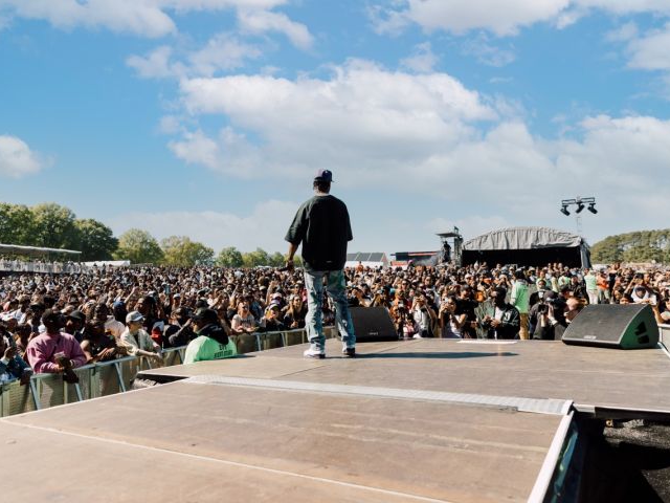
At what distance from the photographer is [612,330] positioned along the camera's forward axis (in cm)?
490

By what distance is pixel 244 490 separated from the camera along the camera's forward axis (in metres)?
1.71

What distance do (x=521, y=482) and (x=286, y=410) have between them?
1376 mm

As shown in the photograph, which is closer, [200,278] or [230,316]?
[230,316]

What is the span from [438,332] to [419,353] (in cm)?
582

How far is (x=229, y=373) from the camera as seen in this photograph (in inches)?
153

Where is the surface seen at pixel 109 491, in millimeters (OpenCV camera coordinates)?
(-774, 825, 1717)

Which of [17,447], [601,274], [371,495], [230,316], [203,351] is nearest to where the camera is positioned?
[371,495]

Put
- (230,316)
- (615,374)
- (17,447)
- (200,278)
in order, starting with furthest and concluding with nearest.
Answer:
(200,278)
(230,316)
(615,374)
(17,447)

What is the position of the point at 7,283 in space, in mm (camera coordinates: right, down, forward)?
(-20388, 2000, 31028)

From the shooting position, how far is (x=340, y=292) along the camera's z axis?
4.94m

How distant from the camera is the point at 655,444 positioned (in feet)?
21.1

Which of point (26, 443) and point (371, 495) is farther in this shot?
point (26, 443)

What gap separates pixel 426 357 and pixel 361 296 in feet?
28.5

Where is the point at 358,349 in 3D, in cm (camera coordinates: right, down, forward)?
(25, 105, 543)

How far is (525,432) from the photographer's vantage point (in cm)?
226

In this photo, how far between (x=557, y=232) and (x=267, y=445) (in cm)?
2792

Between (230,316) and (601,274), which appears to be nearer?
(230,316)

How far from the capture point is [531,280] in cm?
2101

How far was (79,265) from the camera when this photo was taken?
5518 centimetres

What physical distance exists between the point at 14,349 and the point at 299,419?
4.16m

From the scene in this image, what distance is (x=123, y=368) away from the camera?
6.03 metres

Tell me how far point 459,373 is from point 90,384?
4068 mm
